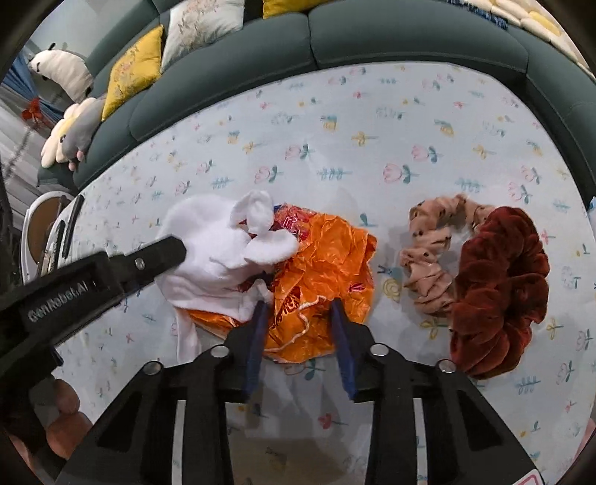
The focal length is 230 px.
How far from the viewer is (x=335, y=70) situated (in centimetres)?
20.0

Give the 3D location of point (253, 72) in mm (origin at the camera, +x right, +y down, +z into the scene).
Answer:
(-122, -475, 472)

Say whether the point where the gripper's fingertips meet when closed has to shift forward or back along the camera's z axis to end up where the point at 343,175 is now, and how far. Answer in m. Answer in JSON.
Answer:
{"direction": "forward", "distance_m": 0.022}

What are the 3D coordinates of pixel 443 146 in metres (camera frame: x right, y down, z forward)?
(0.107, -0.077, 0.134)

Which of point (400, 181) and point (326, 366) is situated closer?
point (326, 366)

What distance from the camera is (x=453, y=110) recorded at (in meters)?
0.14

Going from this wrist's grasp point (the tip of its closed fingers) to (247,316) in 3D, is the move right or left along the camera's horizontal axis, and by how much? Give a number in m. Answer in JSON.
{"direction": "left", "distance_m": 0.028}

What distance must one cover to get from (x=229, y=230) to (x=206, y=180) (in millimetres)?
100

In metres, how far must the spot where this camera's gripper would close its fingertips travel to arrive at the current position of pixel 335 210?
0.07

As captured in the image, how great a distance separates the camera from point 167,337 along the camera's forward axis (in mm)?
154

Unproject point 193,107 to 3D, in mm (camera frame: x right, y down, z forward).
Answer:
(-321, -434, 550)

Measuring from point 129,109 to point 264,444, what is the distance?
1117mm

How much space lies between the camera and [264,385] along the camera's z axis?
0.12m

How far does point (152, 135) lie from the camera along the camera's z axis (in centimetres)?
62.3

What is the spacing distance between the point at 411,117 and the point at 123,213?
0.34 meters

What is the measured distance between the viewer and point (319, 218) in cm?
12.1

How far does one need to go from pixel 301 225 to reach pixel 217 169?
123mm

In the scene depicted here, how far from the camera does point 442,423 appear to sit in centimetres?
4.4

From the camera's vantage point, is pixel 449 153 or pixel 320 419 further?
pixel 449 153

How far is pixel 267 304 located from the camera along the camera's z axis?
109 millimetres

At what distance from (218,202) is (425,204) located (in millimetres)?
121

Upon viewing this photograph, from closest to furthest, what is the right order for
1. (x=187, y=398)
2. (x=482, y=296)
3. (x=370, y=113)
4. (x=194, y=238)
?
(x=187, y=398) → (x=482, y=296) → (x=194, y=238) → (x=370, y=113)

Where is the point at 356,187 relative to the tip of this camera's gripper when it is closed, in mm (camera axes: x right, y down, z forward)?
(36, -78, 16)

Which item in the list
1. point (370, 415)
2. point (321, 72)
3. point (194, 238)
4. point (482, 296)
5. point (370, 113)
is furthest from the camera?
point (321, 72)

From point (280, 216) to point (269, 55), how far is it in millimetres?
584

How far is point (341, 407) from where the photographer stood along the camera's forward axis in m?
0.10

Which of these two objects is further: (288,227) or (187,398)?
(288,227)
